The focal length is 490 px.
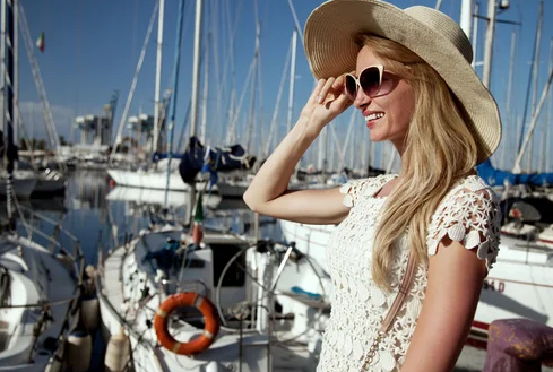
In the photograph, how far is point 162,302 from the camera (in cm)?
591

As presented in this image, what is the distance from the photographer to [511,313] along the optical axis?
9.68 m

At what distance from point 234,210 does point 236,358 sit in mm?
27889

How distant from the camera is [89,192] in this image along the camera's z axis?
154 feet

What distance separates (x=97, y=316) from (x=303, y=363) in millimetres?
4505

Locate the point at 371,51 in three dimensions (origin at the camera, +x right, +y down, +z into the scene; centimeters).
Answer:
(26, -37, 138)

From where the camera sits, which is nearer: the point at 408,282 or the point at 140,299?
the point at 408,282

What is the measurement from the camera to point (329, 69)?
1.77m

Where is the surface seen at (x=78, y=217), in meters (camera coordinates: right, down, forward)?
(-11.99, 1.92, 29.94)

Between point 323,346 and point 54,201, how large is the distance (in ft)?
132

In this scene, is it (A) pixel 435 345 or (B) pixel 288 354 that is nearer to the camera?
(A) pixel 435 345

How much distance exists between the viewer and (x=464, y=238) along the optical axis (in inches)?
39.6

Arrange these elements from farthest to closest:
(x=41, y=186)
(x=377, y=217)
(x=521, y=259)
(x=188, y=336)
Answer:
(x=41, y=186) > (x=521, y=259) > (x=188, y=336) > (x=377, y=217)

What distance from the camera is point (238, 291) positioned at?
8531mm

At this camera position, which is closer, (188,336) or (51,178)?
(188,336)

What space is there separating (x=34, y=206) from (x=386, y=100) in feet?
119

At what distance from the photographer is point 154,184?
46.2 meters

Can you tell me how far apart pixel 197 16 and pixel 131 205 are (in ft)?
79.5

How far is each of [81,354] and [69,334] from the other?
36cm

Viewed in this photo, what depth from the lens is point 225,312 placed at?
314 inches

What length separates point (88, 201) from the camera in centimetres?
3910

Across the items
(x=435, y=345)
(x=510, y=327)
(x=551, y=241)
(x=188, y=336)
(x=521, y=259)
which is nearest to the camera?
(x=435, y=345)

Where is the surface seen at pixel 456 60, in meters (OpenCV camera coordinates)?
(0.45, -0.32, 1.25)
